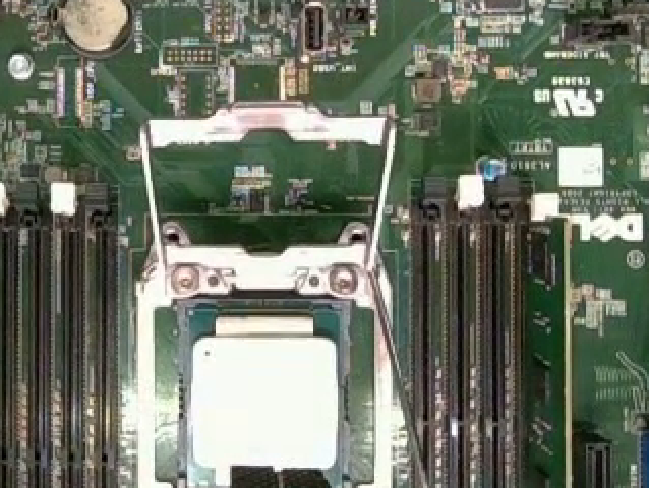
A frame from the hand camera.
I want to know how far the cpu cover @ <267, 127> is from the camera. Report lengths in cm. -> Somewhere near 23.6 centimetres.
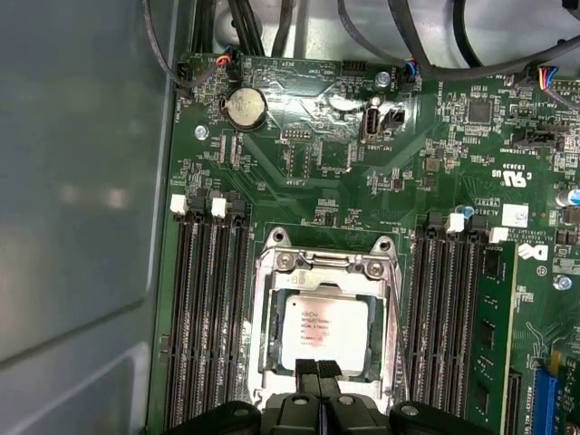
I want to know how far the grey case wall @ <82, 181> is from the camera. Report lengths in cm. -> Somewhere near 12.6 centimetres.
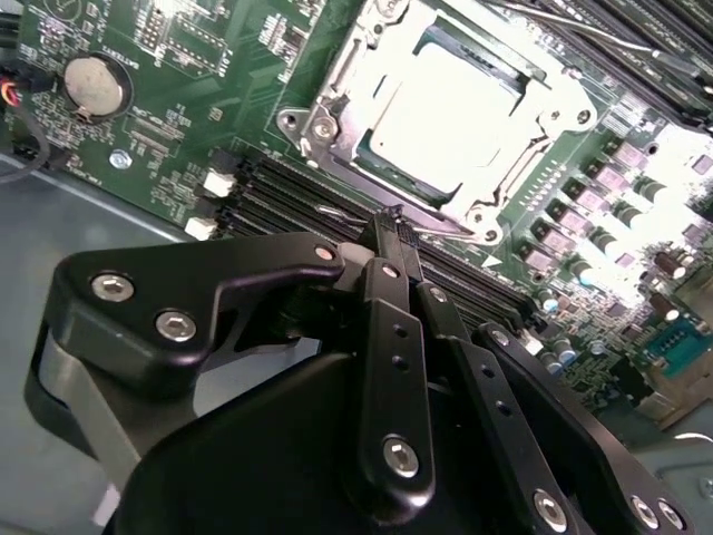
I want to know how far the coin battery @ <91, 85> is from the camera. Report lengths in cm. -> Somewhere near 15.5 centimetres.
